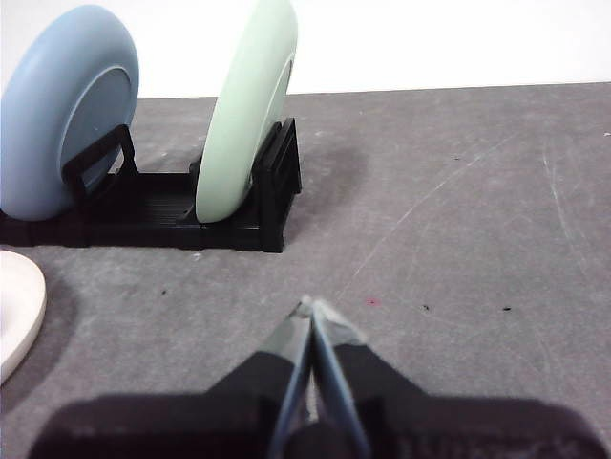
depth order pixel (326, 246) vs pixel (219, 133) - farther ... pixel (326, 246)
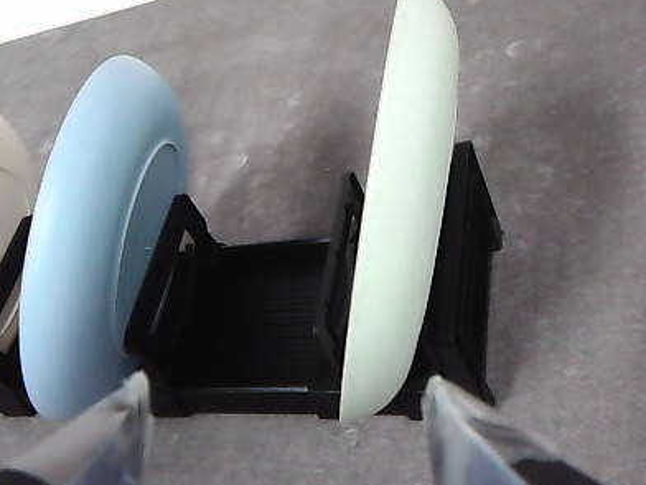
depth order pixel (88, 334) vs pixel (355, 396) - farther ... pixel (88, 334)
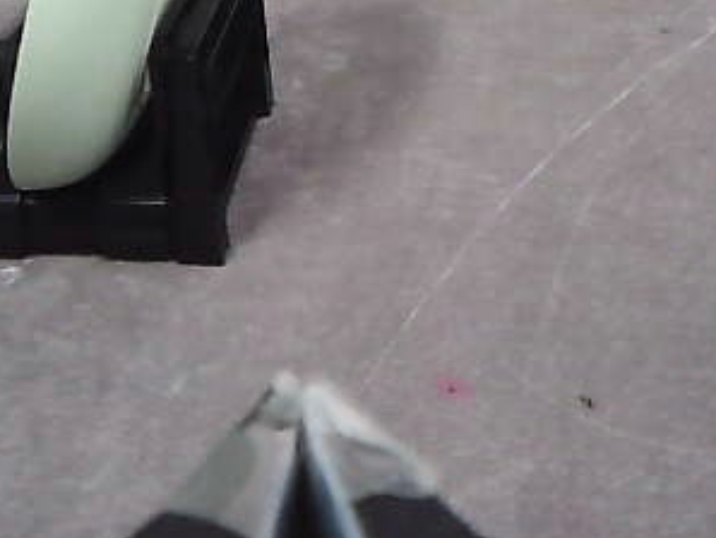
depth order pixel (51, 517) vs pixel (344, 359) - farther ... pixel (344, 359)
